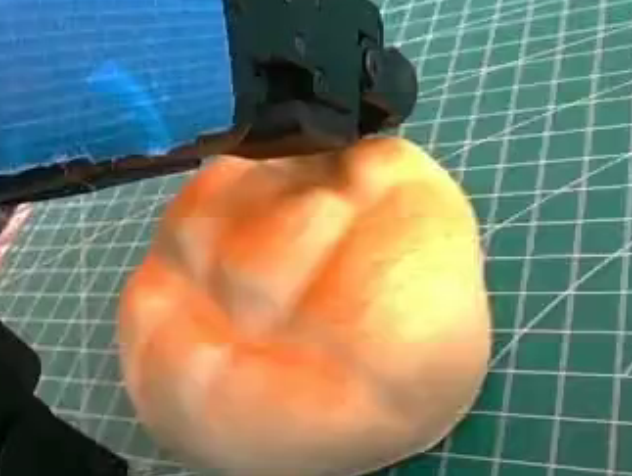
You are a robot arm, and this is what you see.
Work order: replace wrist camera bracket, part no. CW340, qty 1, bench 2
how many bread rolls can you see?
just one
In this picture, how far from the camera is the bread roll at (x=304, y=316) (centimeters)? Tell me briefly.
Estimated at 13.3 centimetres.
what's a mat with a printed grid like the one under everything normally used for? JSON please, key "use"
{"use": "protecting the work surface while cutting and helping to measure"}
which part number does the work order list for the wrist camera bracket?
The work order lists part number CW340.
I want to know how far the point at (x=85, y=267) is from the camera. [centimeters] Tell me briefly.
It's 22.9 centimetres away.
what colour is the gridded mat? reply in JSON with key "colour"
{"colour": "green"}
